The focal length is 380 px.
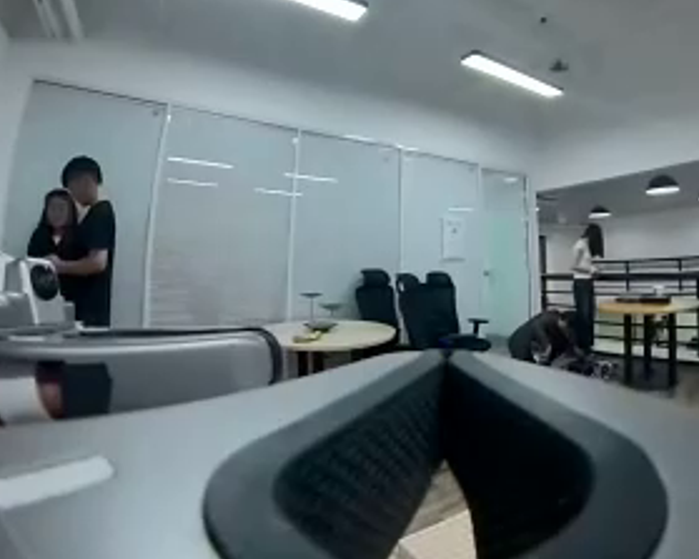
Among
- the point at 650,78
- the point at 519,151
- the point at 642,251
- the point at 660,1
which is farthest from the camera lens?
the point at 642,251

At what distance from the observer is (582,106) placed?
3.807 metres

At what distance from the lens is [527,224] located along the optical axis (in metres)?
4.545

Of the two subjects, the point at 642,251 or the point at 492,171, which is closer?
the point at 492,171

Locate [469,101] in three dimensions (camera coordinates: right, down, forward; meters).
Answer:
(1.426, -2.151, 4.091)

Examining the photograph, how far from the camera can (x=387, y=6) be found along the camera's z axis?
9.819 feet

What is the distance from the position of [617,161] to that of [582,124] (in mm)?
743

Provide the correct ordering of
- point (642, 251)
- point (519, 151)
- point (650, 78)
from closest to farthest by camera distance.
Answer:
point (650, 78), point (519, 151), point (642, 251)

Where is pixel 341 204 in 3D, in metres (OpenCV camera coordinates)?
(-0.082, -0.687, 3.521)

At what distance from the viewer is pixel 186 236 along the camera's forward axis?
9.952ft

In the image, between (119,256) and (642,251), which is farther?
(642,251)

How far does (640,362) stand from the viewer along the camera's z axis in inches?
131.29

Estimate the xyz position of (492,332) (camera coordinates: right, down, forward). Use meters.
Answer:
(1.637, 0.672, 4.334)

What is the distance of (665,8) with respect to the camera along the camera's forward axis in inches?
88.03

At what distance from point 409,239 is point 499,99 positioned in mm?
2389

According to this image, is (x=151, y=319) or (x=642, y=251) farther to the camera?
(x=642, y=251)

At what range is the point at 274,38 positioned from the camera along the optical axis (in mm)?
3134

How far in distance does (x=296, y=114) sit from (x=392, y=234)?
147.6cm

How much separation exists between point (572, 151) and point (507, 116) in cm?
100.5

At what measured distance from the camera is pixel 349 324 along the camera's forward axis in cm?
314.3

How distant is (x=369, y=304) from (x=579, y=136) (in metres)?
3.373

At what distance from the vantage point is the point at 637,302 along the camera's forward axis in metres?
2.943

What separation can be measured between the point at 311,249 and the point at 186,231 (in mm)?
1043
